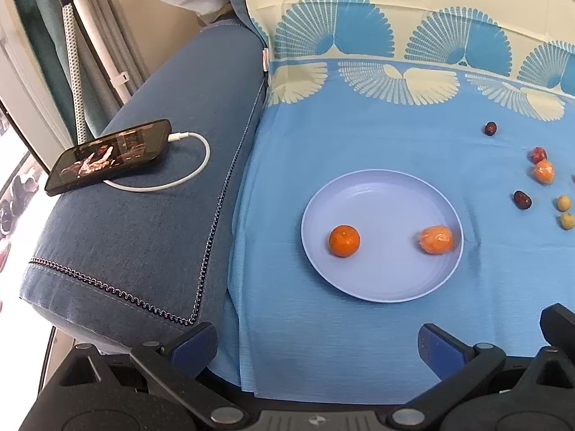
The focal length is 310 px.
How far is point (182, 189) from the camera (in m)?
0.296
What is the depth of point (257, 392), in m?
0.284
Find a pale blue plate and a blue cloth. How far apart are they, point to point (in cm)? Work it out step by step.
Pale blue plate: pixel (389, 207), depth ≈ 39.9 cm
Blue cloth: pixel (311, 341), depth ≈ 31.5 cm
Offset across the image ≈ 18.4 cm
Depth offset = 39.9 - 31.5 = 8.4 cm
Straight-line distance = √(offset across the image² + depth offset²) = √(18.4² + 8.4²) = 20.2 cm
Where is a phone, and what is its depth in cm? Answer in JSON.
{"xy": [122, 153], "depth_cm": 26.3}
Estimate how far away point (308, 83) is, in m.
0.599
